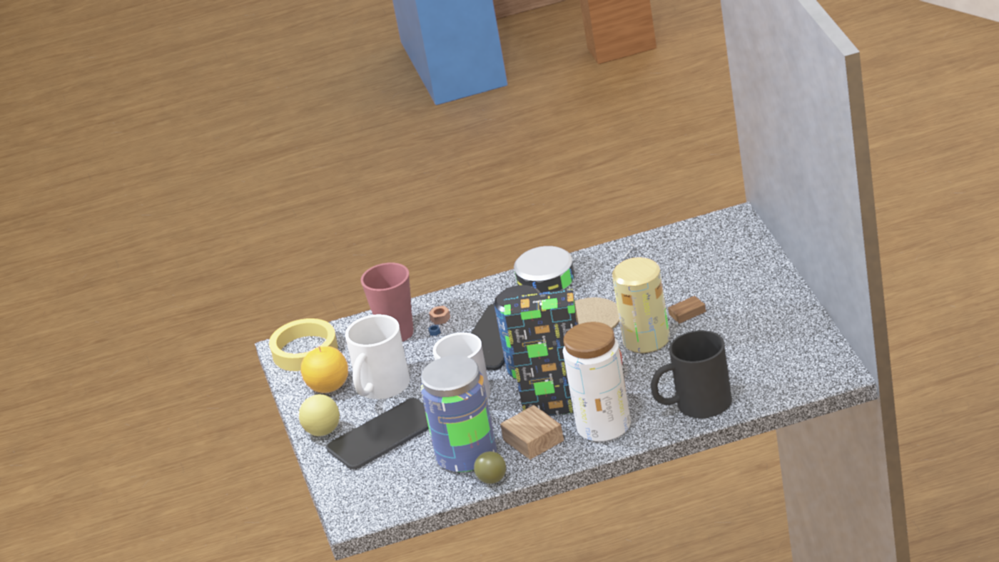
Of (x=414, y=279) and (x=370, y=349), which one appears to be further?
(x=414, y=279)

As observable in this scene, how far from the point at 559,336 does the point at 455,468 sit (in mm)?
224

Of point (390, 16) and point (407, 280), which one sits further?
point (390, 16)

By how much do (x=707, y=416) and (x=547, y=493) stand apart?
0.793 ft

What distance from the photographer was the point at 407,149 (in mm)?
6235

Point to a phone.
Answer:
(380, 434)

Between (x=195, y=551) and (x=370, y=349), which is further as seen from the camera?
(x=195, y=551)

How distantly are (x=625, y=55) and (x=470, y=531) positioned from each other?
1.634 metres

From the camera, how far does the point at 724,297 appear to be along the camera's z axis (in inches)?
163.10

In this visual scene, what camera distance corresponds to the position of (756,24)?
4005mm

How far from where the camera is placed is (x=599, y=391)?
385.2 centimetres

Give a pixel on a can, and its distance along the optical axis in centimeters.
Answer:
(641, 304), 400.9 centimeters

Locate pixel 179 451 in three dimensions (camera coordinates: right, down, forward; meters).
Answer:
(-0.598, 0.319, 5.448)

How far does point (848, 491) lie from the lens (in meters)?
4.237

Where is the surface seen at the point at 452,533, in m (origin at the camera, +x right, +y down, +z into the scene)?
(-0.082, 0.444, 5.117)

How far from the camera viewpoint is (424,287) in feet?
18.965

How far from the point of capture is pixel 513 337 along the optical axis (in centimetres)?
389.8

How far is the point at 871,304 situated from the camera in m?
3.840

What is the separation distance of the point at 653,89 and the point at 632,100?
6.0 cm
